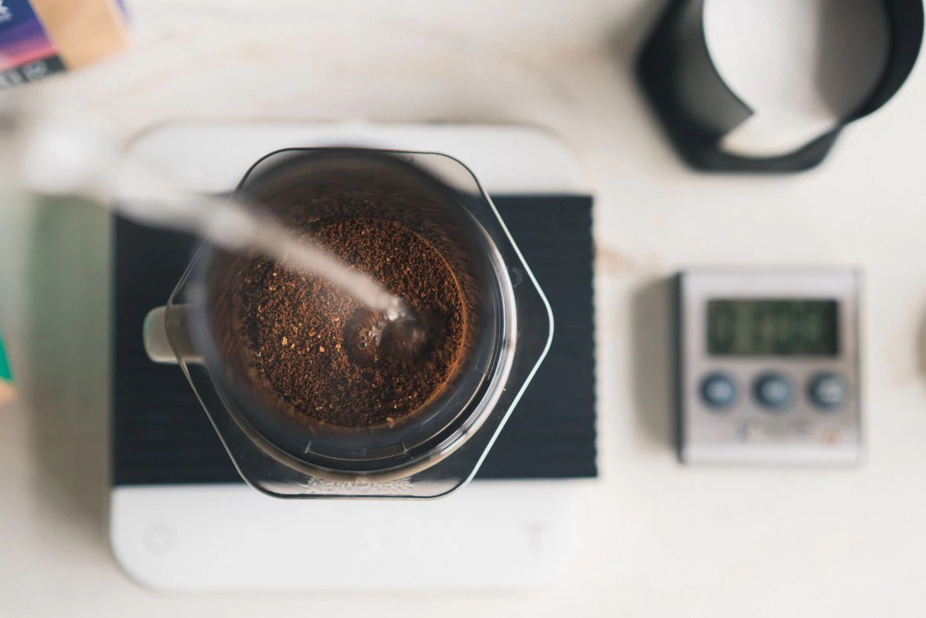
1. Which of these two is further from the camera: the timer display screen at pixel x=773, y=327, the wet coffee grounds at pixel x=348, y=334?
The timer display screen.
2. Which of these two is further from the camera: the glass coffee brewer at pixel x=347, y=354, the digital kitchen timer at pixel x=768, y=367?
The digital kitchen timer.
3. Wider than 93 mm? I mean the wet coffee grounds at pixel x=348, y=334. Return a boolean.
False
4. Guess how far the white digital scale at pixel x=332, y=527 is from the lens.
Approximately 338 mm.
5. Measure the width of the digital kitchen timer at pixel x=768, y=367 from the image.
Approximately 63 mm.
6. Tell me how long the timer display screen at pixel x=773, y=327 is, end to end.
Approximately 45 mm.
